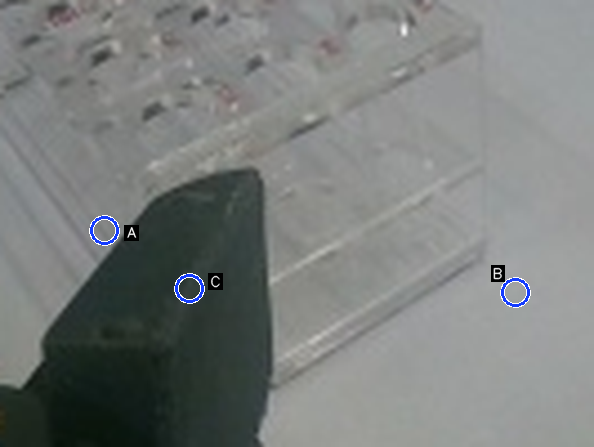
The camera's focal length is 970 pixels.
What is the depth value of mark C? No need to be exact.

81 mm

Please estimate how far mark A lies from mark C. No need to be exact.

200 mm

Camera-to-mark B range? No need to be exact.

241 mm

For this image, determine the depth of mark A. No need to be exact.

276 mm

